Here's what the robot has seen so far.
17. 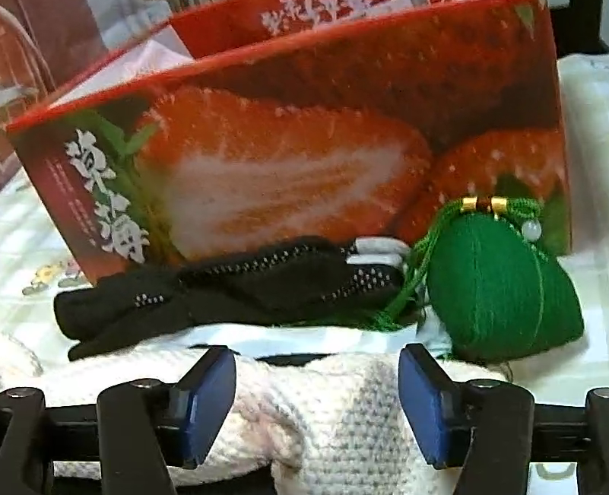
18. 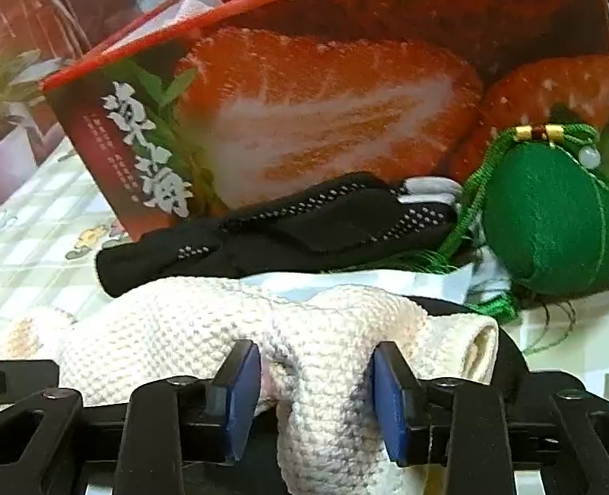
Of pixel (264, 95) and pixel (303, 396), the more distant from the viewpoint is pixel (264, 95).
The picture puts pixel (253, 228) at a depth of 276 mm.
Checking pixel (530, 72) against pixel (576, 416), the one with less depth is pixel (576, 416).
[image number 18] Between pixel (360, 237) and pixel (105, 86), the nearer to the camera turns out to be pixel (360, 237).
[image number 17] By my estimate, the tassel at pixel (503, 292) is 194 mm from the camera.
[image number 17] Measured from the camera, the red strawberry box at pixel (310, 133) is 253 mm away.
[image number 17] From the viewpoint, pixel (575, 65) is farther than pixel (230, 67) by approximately 195 mm.
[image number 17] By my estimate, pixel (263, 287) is 260 mm from the camera.
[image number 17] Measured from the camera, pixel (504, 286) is 195 mm away.
